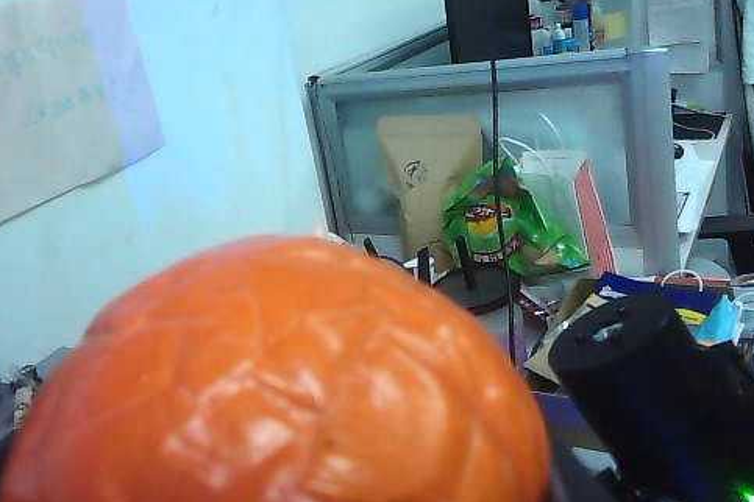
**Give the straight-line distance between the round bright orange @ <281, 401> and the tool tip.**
23 millimetres

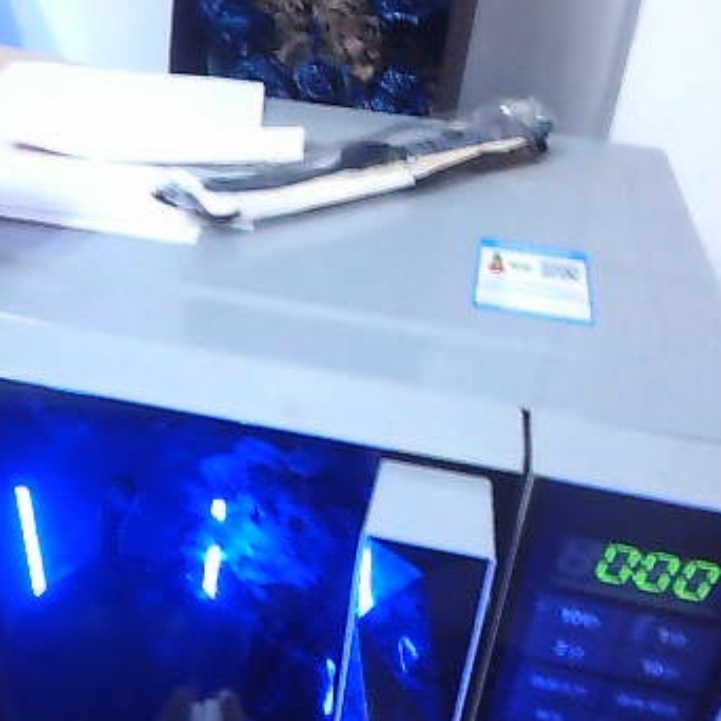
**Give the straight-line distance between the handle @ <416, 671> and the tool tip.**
201 millimetres

